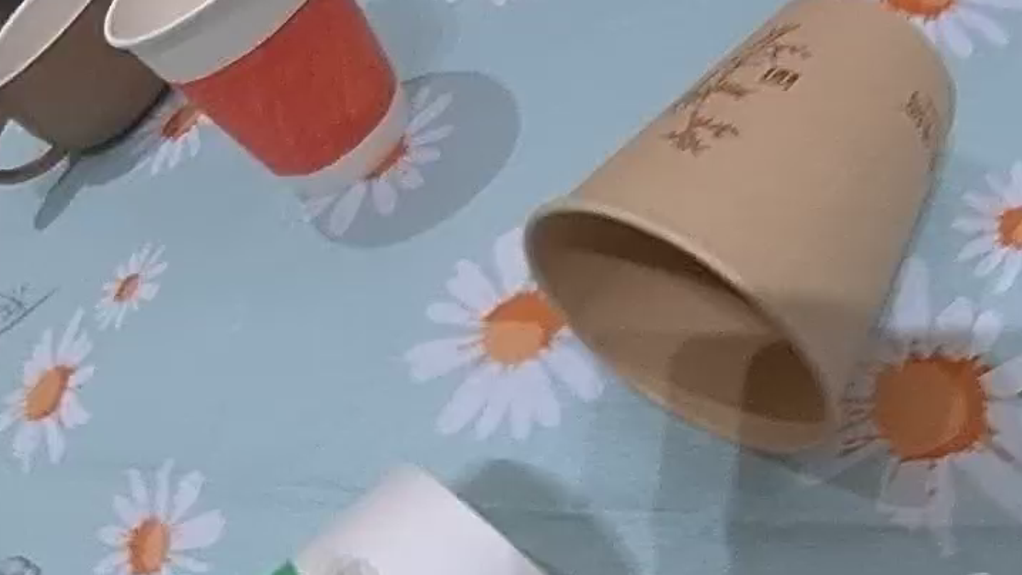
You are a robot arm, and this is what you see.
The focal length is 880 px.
Q: From this photo, how wide is the brown paper cup at pixel [725, 261], in m? Round it. Return JSON.
A: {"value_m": 0.06}
Q: How far is the brown paper cup at pixel [725, 261] located from the beige mug at pixel [53, 74], in m? Round it. Return JSON.
A: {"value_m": 0.33}
